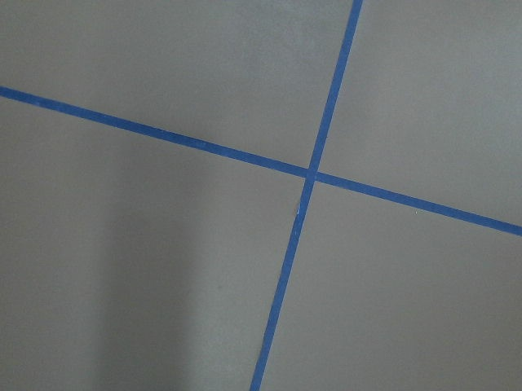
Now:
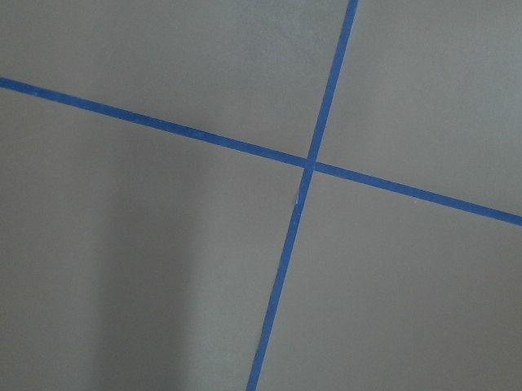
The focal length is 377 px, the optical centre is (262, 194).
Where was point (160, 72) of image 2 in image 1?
[162, 82]
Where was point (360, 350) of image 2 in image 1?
[361, 360]
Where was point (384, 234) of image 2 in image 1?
[385, 244]
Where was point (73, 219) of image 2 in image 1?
[75, 229]
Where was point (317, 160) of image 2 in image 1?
[319, 170]
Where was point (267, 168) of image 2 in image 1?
[268, 178]
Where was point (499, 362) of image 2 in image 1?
[500, 373]
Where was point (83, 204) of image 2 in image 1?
[85, 213]
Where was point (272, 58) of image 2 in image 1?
[273, 68]
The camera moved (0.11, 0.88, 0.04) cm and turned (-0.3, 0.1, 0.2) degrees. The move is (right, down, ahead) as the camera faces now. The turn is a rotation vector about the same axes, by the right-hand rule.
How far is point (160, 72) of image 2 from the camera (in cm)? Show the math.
Same point in image 1: (162, 82)
Lens distortion: small
Corrected for the turn = (162, 82) rotated by (0.3, -0.1, -0.2) degrees = (161, 80)
Disparity in y = 80 - 72 = 8 px, too small to triangulate
Depth by eye ≈ 38.7 cm
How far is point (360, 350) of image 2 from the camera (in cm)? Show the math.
Same point in image 1: (361, 360)
Lens distortion: small
Corrected for the turn = (361, 360) rotated by (0.3, -0.1, -0.2) degrees = (361, 357)
Disparity in y = 357 - 350 = 7 px, too small to triangulate
Depth by eye ≈ 40.7 cm
